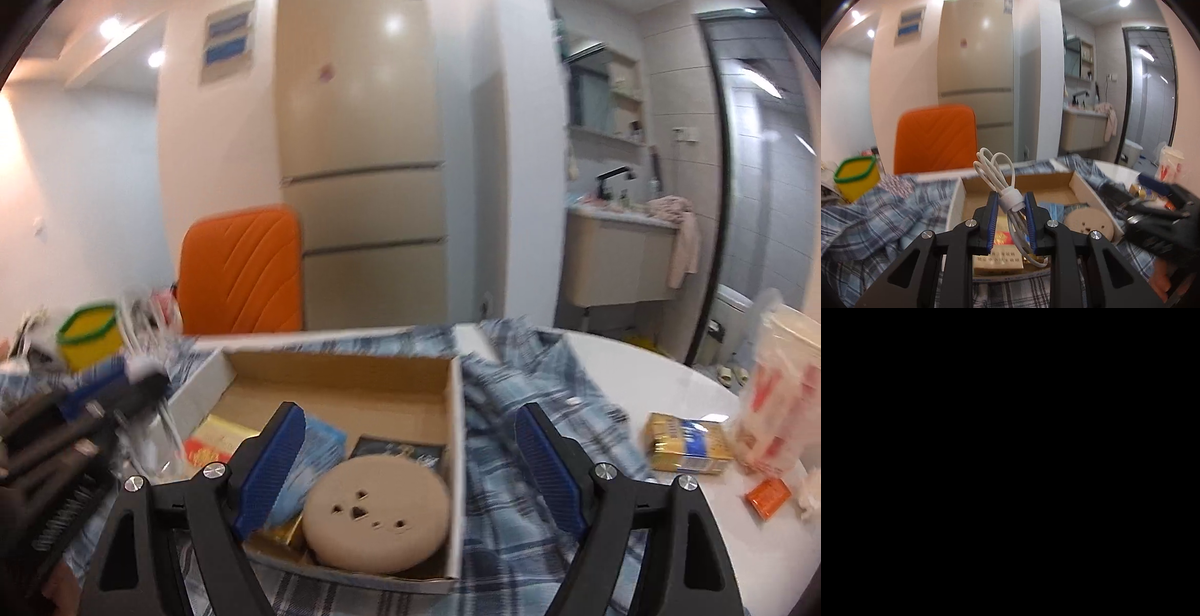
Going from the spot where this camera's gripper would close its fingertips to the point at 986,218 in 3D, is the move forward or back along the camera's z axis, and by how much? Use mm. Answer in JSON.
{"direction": "back", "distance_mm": 47}

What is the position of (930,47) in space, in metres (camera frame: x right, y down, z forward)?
(-0.768, -1.080, 0.947)

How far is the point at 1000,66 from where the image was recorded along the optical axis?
2.725 feet

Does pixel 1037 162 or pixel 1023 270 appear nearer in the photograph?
pixel 1023 270

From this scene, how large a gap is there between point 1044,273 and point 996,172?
0.448 ft

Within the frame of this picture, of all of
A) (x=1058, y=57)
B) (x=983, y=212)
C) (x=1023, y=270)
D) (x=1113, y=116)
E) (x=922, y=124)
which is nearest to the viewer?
(x=983, y=212)

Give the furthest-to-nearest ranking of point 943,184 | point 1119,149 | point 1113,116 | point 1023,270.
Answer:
1. point 1119,149
2. point 1113,116
3. point 943,184
4. point 1023,270

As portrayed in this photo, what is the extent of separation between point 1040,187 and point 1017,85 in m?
1.396

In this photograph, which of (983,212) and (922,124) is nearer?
(983,212)

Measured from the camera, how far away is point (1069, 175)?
294 millimetres

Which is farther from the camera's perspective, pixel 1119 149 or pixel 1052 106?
pixel 1119 149

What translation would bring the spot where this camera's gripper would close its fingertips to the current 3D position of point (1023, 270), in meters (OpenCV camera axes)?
(0.018, 0.107, 0.012)

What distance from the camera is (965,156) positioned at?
0.414 metres

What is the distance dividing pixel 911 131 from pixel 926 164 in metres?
0.135

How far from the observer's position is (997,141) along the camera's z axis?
1.043 meters

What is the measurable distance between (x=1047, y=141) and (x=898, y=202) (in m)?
1.204

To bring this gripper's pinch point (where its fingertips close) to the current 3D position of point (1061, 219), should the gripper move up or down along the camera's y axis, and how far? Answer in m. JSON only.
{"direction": "down", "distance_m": 0.053}

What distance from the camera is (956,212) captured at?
0.665 ft

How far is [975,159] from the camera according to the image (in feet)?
1.373

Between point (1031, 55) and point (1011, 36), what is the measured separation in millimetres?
378

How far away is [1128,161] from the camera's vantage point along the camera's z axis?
169.8cm

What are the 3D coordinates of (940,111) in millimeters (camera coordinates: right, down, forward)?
(-218, -150, 411)

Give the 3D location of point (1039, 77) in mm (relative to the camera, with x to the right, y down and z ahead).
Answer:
(246, -651, 1034)

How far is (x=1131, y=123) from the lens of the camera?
6.721 feet

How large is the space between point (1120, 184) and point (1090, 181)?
3.79 inches

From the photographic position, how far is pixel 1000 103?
0.939m

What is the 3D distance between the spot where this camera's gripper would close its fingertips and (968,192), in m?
0.169
